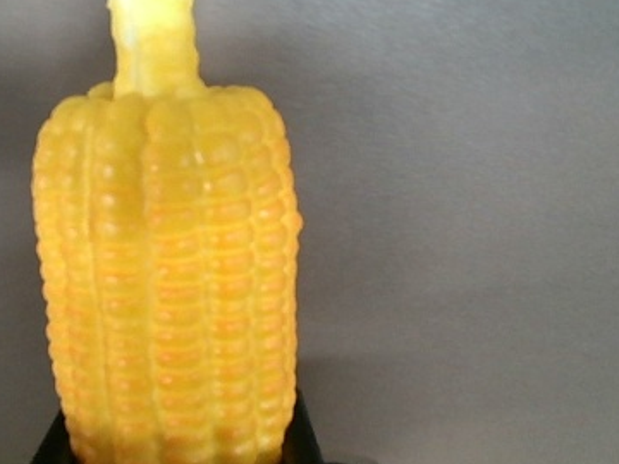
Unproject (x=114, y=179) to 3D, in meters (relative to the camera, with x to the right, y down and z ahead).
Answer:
(-0.033, -0.009, 0.109)

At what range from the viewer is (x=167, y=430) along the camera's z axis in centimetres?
12.1

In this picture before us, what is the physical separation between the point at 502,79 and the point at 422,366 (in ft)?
0.25

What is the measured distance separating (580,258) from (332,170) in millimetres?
68

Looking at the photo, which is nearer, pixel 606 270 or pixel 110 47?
pixel 110 47

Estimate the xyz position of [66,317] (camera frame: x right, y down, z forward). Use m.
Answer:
(-0.044, 0.016, 0.118)

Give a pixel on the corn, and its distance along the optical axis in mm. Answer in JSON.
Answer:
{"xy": [167, 329], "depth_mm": 115}

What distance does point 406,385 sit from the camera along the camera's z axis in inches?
7.10

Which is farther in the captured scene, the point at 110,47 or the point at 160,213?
the point at 110,47

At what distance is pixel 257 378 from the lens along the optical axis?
0.12 m

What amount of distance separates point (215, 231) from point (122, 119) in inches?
0.99

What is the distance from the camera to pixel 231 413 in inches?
4.84

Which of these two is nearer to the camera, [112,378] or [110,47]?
[112,378]

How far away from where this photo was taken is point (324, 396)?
6.99 inches

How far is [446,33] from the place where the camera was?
0.511 ft

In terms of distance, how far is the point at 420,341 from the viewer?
6.97 inches

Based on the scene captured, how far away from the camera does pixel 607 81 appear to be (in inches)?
6.50
